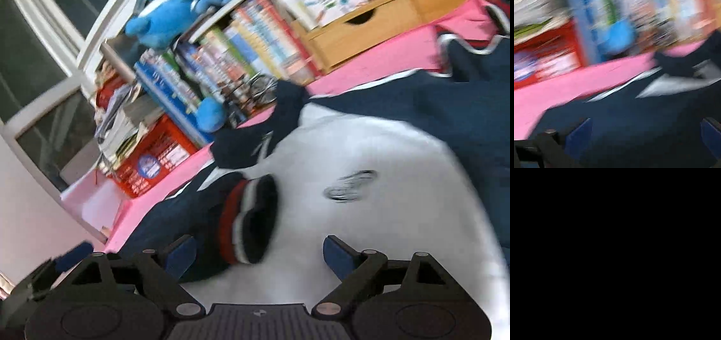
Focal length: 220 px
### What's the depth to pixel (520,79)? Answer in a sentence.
From the look of it, pixel (520,79) is 54.0 cm from the camera.

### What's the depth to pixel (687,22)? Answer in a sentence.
From the look of it, pixel (687,22) is 55.1 cm from the camera.

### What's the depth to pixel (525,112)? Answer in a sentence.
From the look of it, pixel (525,112) is 41.1 cm from the camera.

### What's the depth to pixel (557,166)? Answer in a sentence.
From the look of it, pixel (557,166) is 7.3 cm from the camera.

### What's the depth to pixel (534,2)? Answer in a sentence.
From the look of it, pixel (534,2) is 41.2 cm from the camera.

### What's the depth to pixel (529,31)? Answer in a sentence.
From the look of it, pixel (529,31) is 42.6 cm from the camera.

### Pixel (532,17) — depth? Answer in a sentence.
From the look of it, pixel (532,17) is 42.0 cm from the camera.

